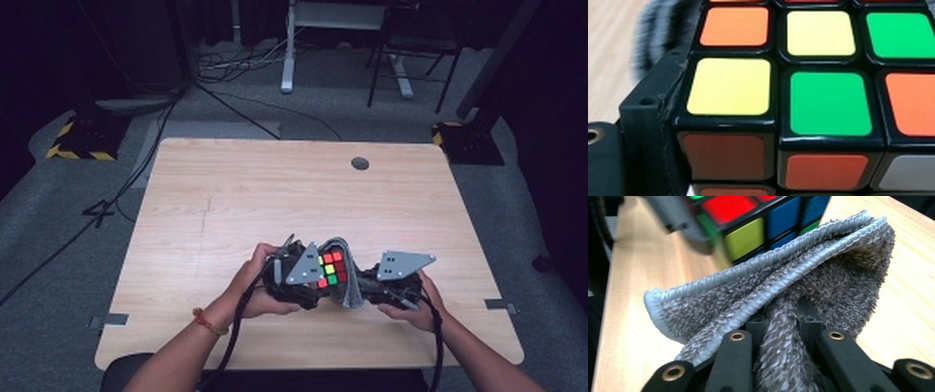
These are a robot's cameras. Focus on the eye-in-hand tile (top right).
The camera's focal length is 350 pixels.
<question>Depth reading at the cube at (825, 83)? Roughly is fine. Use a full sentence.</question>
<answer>From the viewpoint of this photo, the cube at (825, 83) is 8 centimeters away.</answer>
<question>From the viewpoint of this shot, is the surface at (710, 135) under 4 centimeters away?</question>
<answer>no</answer>
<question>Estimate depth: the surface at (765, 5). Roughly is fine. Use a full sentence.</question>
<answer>The distance from the camera to the surface at (765, 5) is 9 centimeters.</answer>
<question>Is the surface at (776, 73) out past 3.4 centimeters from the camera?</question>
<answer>yes</answer>
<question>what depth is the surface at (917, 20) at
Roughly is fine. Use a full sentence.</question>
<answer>The distance from the camera to the surface at (917, 20) is 9 centimeters.</answer>
